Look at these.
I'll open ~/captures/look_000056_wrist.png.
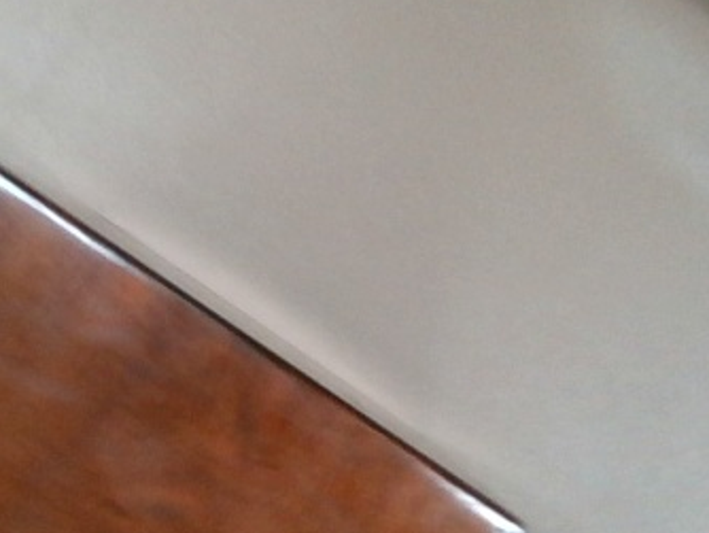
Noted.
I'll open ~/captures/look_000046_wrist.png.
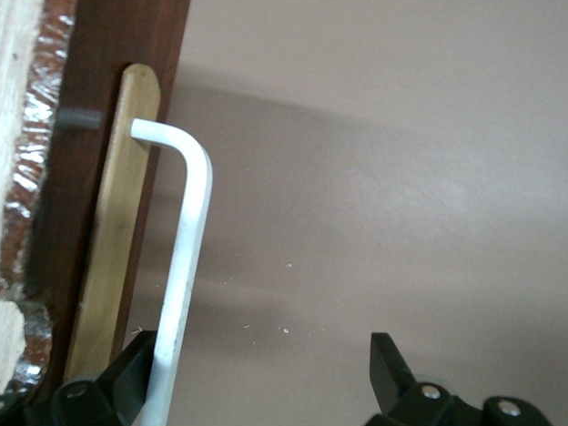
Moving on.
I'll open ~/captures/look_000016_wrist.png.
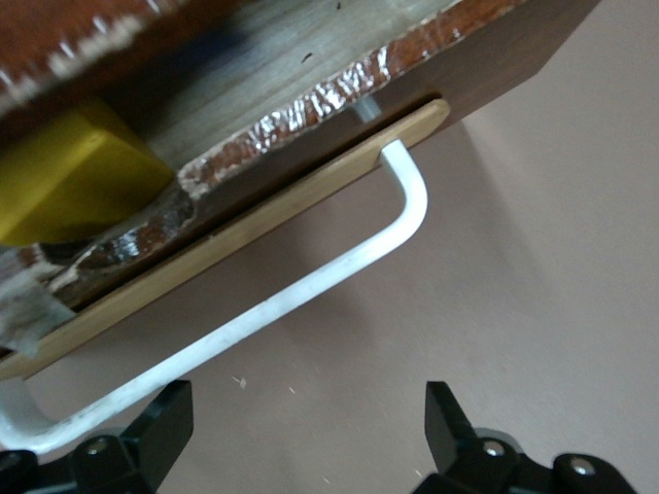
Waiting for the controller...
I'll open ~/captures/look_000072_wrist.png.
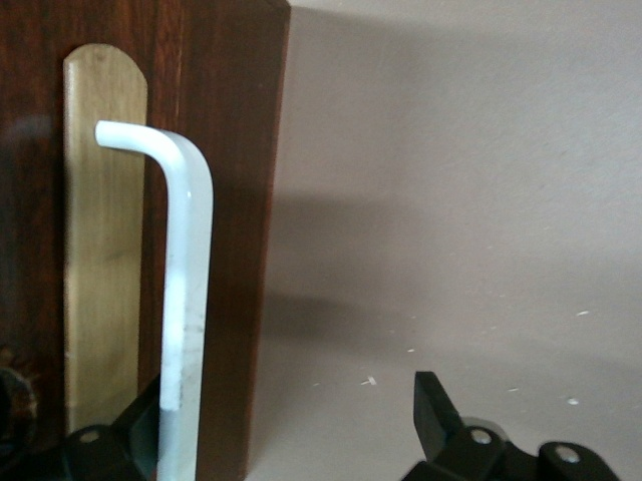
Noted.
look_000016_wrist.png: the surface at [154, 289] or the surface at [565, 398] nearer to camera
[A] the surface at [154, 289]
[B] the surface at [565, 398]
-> [A]
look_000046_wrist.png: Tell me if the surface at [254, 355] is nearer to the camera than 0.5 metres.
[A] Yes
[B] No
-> [A]
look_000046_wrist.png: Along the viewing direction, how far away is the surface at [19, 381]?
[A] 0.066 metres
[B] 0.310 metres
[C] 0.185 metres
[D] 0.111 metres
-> [D]
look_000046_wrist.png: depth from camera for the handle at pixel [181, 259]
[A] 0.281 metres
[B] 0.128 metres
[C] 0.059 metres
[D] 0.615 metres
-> [B]
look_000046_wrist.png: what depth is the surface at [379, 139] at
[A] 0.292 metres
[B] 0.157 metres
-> [A]
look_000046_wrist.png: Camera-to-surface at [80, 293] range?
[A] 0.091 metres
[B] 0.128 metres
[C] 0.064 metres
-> [B]
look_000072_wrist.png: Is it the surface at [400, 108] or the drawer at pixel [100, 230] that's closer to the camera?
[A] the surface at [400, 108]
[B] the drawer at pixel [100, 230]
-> [B]
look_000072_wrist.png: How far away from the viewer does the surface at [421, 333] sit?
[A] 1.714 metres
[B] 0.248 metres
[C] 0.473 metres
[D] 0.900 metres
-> [B]
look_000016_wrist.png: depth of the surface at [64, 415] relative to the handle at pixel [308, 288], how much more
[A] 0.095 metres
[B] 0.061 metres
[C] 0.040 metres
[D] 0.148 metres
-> [D]
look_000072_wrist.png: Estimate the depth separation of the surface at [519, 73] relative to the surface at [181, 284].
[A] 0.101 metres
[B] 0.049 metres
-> [A]
